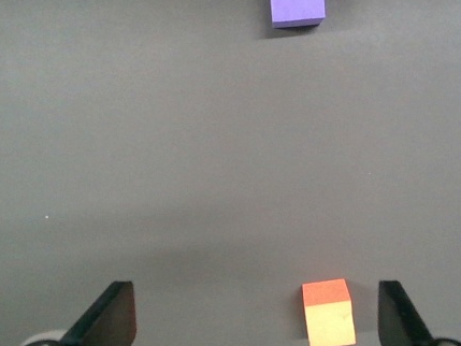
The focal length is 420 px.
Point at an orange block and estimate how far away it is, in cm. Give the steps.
Pixel: (327, 298)
Edge pixels: (305, 317), (352, 311)
Size in the image = √((352 - 305)² + (317 - 311)²) = 47 px
Physical size ≈ 6.1 cm
Depth = focal length × physical size / size in the image = 420 × 6.1 / 47 = 54.5 cm
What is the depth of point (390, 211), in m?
0.576
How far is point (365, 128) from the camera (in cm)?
55.8
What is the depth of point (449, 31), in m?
0.537
